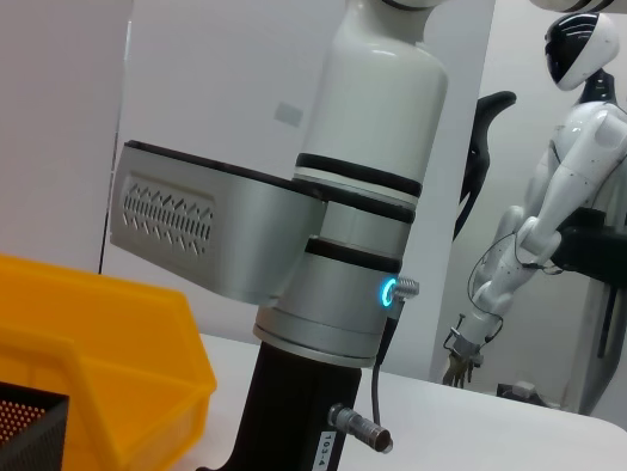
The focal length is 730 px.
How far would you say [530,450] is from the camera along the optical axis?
64.8 cm

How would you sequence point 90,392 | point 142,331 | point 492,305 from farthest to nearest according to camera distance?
point 492,305, point 142,331, point 90,392

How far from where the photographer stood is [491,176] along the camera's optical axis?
8.206ft

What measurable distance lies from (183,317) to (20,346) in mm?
136

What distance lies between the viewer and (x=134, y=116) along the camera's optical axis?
0.83 m

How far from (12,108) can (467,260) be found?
1.97 meters

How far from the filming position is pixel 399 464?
580mm

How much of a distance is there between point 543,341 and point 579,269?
65.8 centimetres

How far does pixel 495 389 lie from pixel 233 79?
2.04 m

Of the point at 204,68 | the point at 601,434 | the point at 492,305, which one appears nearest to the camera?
the point at 601,434

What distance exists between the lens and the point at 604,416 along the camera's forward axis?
1.98 m

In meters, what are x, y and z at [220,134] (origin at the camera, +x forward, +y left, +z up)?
(0.820, 0.105, 0.114)

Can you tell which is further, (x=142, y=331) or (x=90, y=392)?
(x=142, y=331)

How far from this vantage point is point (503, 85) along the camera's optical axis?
2.44m

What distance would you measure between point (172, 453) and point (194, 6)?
1.690ft

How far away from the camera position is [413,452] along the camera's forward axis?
0.60 meters

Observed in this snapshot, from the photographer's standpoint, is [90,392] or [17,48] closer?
[90,392]

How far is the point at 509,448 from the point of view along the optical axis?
2.111 ft

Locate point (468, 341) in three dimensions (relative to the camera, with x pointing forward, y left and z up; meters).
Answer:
(2.014, -0.427, -0.291)

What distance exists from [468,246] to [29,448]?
2345mm

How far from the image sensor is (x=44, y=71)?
80.4 cm

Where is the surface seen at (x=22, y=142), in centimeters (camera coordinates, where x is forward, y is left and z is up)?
(81.9, 32.6, 10.4)
